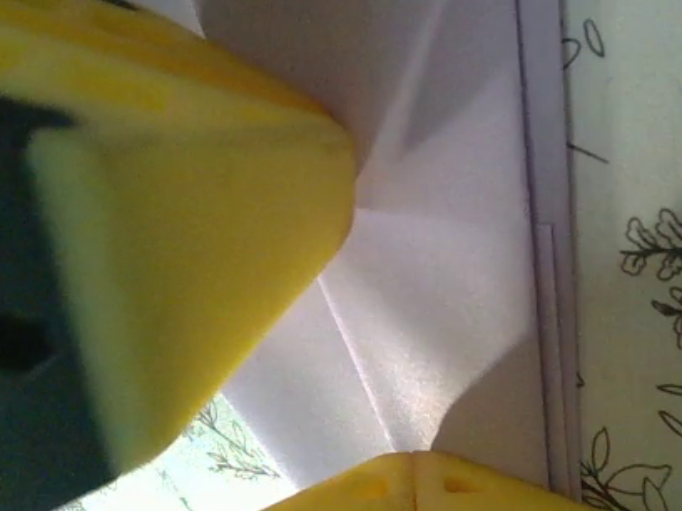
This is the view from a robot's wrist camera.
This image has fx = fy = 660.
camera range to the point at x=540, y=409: 76 millimetres
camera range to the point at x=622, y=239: 65 millimetres
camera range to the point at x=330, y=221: 78 millimetres
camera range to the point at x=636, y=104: 60 millimetres
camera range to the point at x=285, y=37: 87 millimetres
